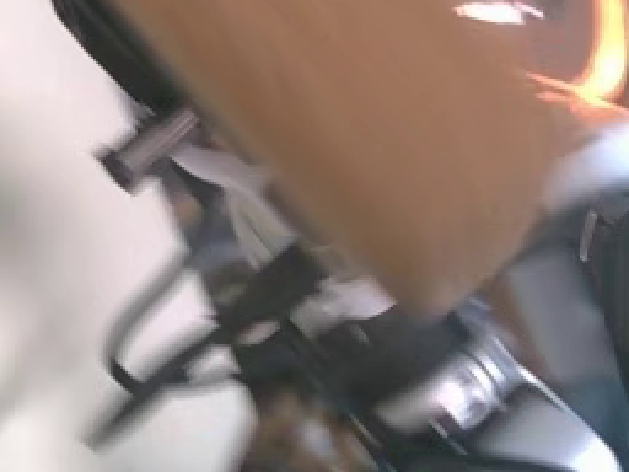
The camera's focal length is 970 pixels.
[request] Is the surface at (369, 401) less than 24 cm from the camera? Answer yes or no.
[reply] no
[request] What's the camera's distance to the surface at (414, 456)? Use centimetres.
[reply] 32.7
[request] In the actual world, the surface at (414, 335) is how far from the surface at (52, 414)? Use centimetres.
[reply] 14.5
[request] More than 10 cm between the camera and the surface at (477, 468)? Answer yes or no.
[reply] yes
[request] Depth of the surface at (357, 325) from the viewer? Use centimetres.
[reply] 33.5
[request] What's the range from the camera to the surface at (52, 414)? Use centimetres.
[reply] 37.6
